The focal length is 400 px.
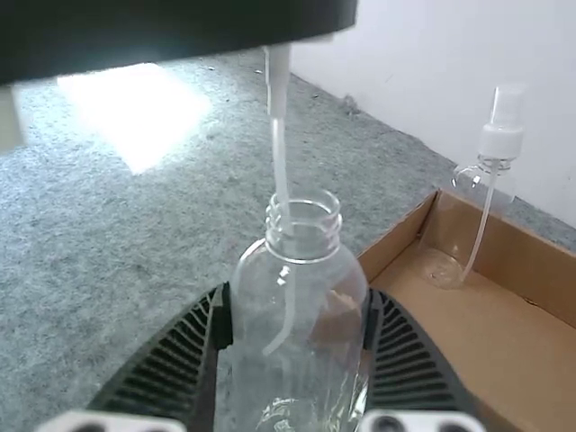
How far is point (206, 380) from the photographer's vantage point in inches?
3.81

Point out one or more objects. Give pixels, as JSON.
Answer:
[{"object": "thin clear tube", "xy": [280, 135]}]

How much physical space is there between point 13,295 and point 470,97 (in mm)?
484

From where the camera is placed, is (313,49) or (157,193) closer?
(157,193)

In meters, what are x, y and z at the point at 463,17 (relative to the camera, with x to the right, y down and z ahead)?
(0.185, -0.221, 0.451)

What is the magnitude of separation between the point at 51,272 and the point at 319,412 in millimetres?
220

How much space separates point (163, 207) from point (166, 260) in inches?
2.43

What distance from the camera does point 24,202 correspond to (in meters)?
0.321

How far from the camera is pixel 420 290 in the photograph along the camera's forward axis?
321 millimetres

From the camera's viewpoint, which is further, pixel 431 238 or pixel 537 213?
pixel 537 213

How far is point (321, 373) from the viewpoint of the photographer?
0.407 feet

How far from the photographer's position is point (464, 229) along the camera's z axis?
0.324 metres

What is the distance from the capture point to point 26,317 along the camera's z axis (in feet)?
0.791

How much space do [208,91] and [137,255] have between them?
308mm

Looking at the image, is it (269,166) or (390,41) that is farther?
(390,41)

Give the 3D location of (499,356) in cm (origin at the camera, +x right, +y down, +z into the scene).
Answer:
(14.1, 9.7, 28.3)

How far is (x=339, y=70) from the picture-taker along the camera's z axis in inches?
23.33

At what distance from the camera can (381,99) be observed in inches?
22.35
